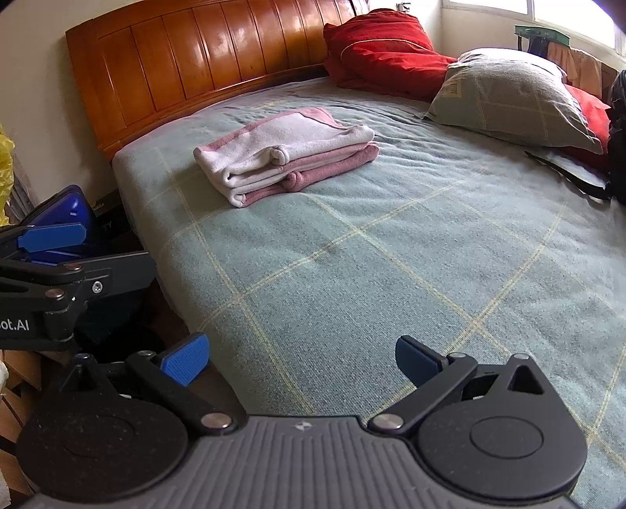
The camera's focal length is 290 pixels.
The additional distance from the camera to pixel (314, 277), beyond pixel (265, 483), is 24 centimeters.
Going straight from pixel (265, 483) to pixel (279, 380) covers 18 centimeters.
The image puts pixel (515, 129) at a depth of 47 centimeters.
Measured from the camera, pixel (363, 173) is 42 centimeters away.
